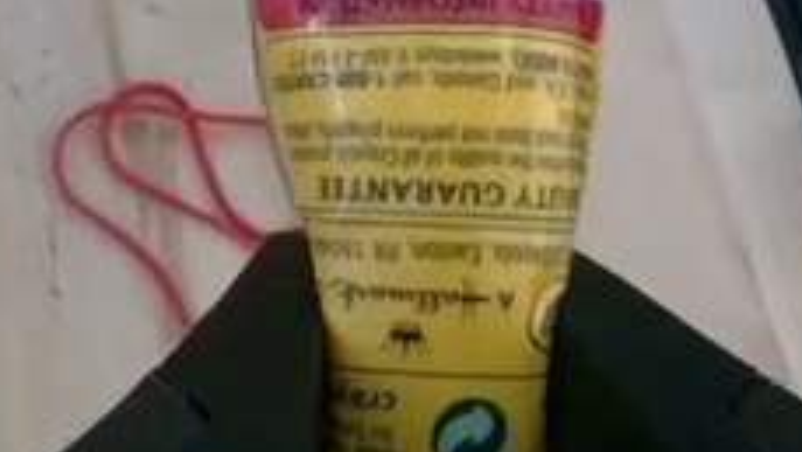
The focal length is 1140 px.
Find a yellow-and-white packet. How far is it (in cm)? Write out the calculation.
Location: (443, 99)
Opposite edges: (277, 159), (587, 182)
Size in pixels = √((587 - 277)² + (182 - 159)²) = 311 px
Physical size ≈ 2.5 cm
Distance from the camera = focal length × physical size / size in pixels = 1140 × 2.5 / 311 = 9.2 cm
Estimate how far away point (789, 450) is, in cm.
6.5
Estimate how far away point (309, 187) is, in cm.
9.2
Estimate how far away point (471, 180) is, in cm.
8.8
